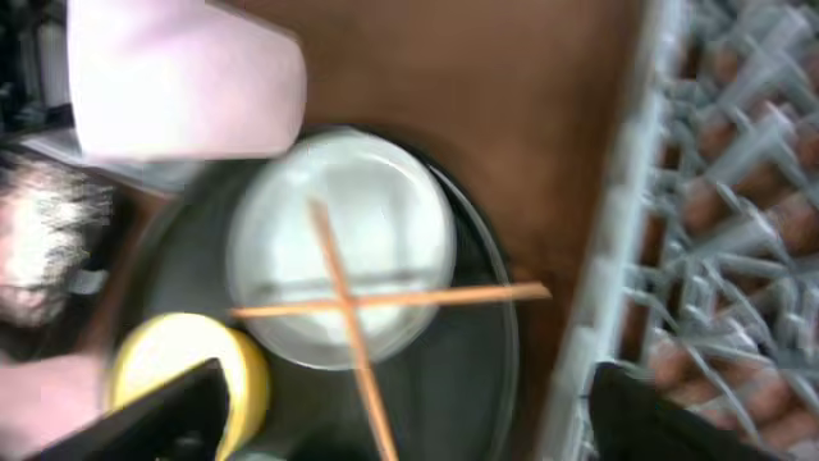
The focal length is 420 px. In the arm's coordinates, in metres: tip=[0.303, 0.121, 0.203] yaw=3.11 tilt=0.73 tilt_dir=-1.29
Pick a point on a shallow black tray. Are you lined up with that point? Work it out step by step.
Shallow black tray: at (448, 382)
Going straight down, the gripper lands at: (487, 355)
Gap right in the picture ~ -0.028 m
Gap up in the picture ~ -0.020 m
Picture right, in the arm's axes = (cos(yaw), sin(yaw)) = (cos(3.11), sin(3.11)) = (-1.000, 0.032)
Picture up, in the arm's axes = (-sin(yaw), cos(yaw)) = (-0.032, -1.000)
Move = gap right * picture right + gap up * picture up = -0.028 * (-1.000, 0.032) + (-0.020) * (-0.032, -1.000) = (0.029, 0.019) m
Goal = tip + move = (0.303, 0.121) + (0.029, 0.019) = (0.332, 0.140) m
Distance to move = sqrt(0.029**2 + 0.019**2) = 0.035 m
Lined up (within 0.02 m)? 0.035 >= 0.02, so no
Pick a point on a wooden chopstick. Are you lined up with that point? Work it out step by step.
Wooden chopstick: at (365, 378)
Going straight down, the gripper lands at: (487, 355)
Gap right in the picture ~ -0.086 m
Gap up in the picture ~ -0.018 m
Picture right, in the arm's axes = (cos(yaw), sin(yaw)) = (cos(3.11), sin(3.11)) = (-1.000, 0.032)
Picture up, in the arm's axes = (-sin(yaw), cos(yaw)) = (-0.032, -1.000)
Move = gap right * picture right + gap up * picture up = -0.086 * (-1.000, 0.032) + (-0.018) * (-0.032, -1.000) = (0.087, 0.015) m
Goal = tip + move = (0.303, 0.121) + (0.087, 0.015) = (0.390, 0.136) m
Distance to move = sqrt(0.087**2 + 0.015**2) = 0.088 m
Lined up (within 0.02 m)? 0.088 >= 0.02, so no
